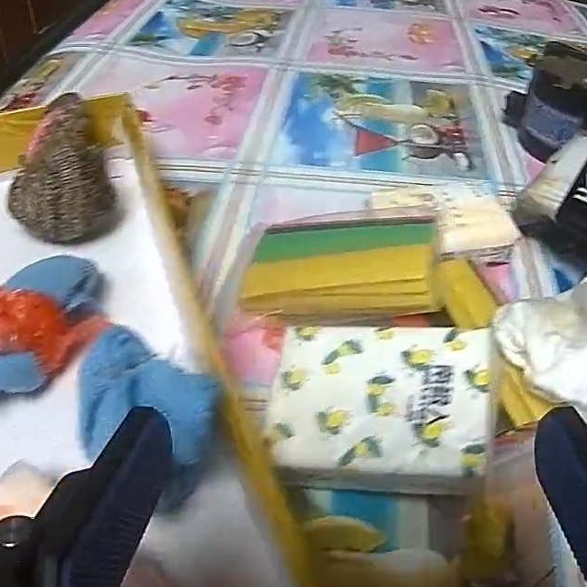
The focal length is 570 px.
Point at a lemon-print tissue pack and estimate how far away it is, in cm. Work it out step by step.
Pixel: (385, 409)
Edges: (270, 396), (489, 403)
Apparent span = sqrt((489 - 270)^2 + (403 - 396)^2) = 219 px
Real span: about 7.0 cm
Distance = focal length * real span / apparent span = 570 * 7.0 / 219 = 18.2 cm
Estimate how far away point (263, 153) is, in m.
0.33
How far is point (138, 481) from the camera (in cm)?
9.2
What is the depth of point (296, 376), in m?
0.18
